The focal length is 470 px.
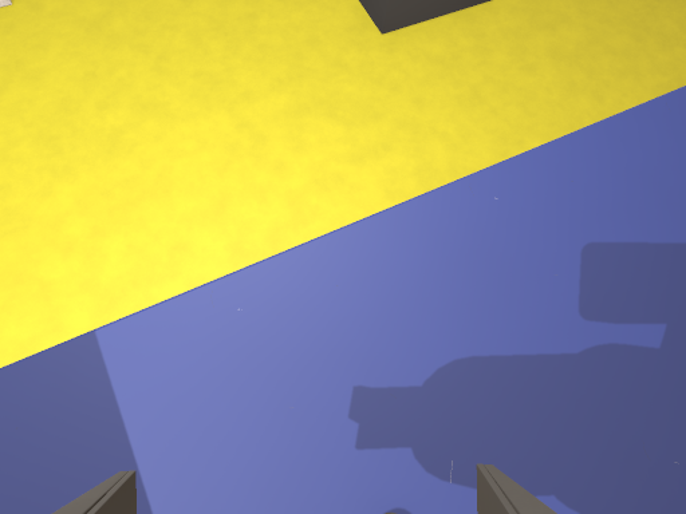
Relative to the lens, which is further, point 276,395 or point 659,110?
point 659,110

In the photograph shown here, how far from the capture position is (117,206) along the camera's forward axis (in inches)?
43.54

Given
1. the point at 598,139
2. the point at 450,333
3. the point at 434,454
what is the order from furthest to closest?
the point at 598,139 > the point at 450,333 > the point at 434,454

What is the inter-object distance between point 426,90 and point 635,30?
0.748 m

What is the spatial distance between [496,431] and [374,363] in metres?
0.074

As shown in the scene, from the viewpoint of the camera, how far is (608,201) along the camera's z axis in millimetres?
316

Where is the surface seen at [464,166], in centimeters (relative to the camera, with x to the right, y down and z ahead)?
(31.6, -23.6, 123.1)

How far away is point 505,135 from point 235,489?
124.2 centimetres

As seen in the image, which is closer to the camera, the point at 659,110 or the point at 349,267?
the point at 349,267

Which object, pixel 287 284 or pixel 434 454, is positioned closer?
pixel 434 454

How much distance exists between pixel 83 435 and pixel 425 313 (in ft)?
0.622

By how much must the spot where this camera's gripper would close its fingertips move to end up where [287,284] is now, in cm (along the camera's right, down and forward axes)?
(-2.3, -4.7, 14.8)

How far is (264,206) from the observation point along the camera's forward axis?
1.138m

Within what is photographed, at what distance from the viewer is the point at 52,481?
227 millimetres

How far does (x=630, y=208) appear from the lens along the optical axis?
12.41 inches

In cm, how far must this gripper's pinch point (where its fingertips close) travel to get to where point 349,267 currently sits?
16.6

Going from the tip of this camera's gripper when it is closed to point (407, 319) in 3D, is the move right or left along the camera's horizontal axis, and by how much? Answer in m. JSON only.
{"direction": "right", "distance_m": 0.047}

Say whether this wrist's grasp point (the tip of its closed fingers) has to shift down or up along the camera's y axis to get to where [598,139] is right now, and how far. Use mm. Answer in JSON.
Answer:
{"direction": "up", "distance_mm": 146}

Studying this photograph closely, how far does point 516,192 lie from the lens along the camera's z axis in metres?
0.312

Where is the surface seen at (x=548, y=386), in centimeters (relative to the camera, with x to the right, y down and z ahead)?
(11.5, 7.2, 26.4)

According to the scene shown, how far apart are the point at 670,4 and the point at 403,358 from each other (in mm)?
1871

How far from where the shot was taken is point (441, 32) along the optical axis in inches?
55.54

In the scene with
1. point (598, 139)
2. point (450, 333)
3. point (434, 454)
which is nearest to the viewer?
point (434, 454)

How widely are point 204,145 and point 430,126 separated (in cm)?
59.5

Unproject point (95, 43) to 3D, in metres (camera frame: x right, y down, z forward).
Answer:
(-0.673, -0.582, 1.287)

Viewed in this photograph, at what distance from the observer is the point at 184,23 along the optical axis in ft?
4.399

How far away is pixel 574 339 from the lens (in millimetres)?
276
